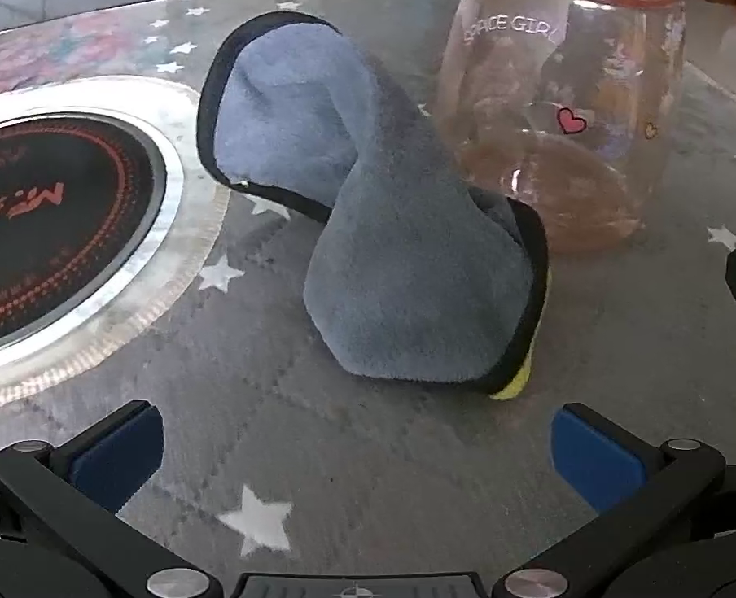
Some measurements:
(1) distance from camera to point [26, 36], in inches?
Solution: 20.2
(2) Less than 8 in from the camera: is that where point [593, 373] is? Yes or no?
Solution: No
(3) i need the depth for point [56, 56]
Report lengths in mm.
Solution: 471
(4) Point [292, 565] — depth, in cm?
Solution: 18.9
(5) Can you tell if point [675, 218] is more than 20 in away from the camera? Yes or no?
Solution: No
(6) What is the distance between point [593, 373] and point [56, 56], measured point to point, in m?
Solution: 0.508
